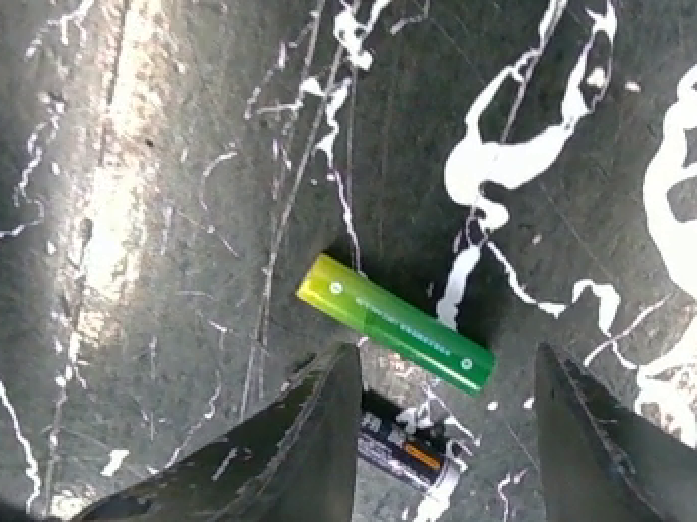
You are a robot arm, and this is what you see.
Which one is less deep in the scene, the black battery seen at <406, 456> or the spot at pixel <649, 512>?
The spot at pixel <649, 512>.
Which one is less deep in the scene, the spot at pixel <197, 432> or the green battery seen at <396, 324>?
The green battery seen at <396, 324>.
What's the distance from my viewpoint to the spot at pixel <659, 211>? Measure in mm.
It's roughly 155 mm from the lens.
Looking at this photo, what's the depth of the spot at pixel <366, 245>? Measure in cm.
Approximately 16.4 cm.
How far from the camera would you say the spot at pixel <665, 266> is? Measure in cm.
I'd estimate 15.8 cm.
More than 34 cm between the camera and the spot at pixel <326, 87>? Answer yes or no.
no
